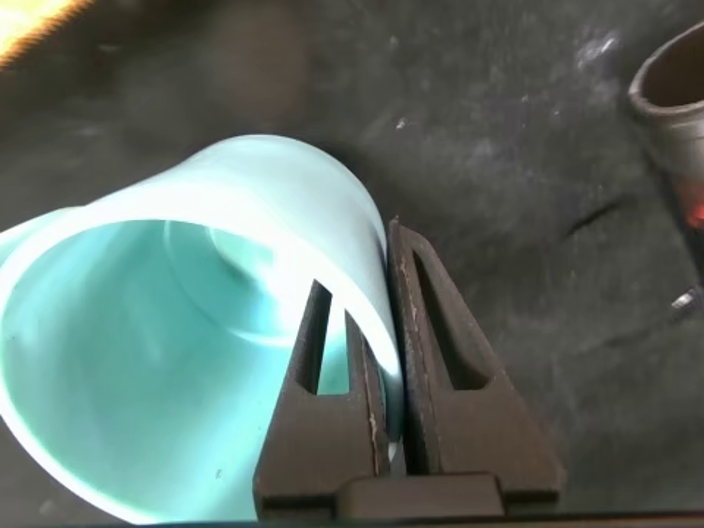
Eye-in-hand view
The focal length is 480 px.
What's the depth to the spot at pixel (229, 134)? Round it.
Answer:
About 18 cm.
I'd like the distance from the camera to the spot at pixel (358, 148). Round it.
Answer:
18 cm.
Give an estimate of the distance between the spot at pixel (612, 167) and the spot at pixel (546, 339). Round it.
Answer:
About 8 cm apart.
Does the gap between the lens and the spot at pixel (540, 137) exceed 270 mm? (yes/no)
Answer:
No.
